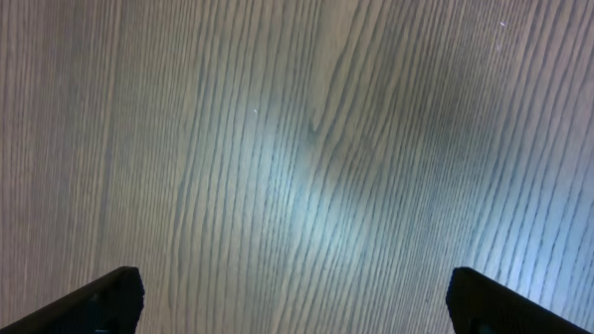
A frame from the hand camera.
The surface at x=330, y=326 is at a depth of 320 mm.
Comparing the surface at x=426, y=47 and the surface at x=81, y=138, the more distant object is the surface at x=81, y=138.
From the lens, the surface at x=477, y=183 is about 288 mm away.
The camera sees the surface at x=120, y=73 at a depth of 317 mm.
The photo places the surface at x=25, y=294 at a depth of 360 mm.
Judging by eye, the surface at x=213, y=138 is 312 mm from the camera.
The surface at x=330, y=326 and the surface at x=81, y=138 sit about 321 mm from each other.
